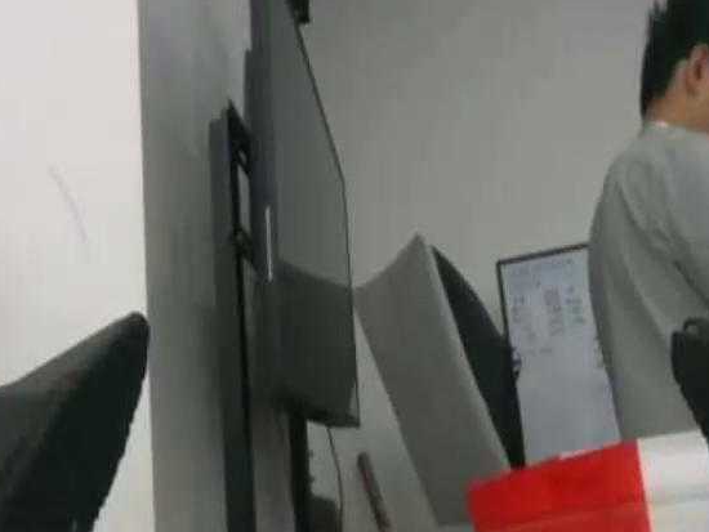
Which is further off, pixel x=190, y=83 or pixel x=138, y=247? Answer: pixel x=190, y=83
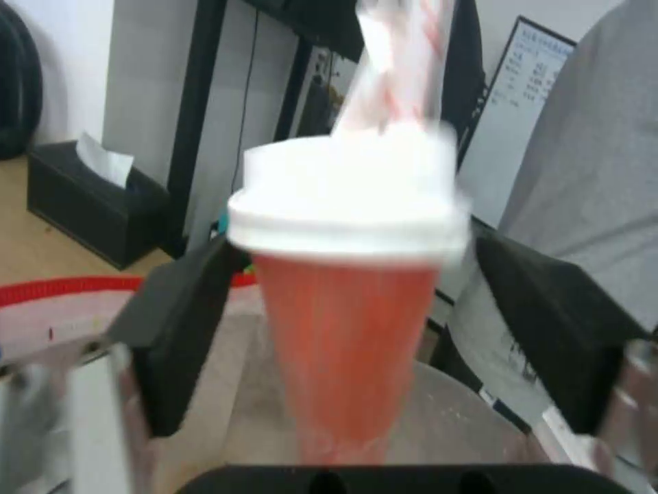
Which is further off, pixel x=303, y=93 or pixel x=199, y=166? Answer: pixel x=303, y=93
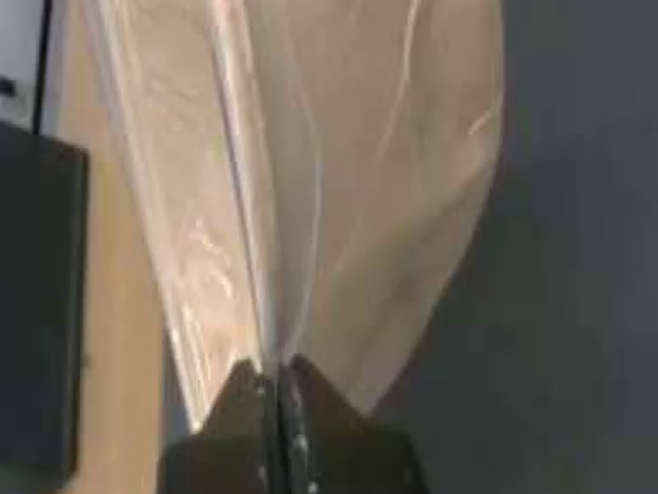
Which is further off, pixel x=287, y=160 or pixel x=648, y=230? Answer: pixel x=648, y=230
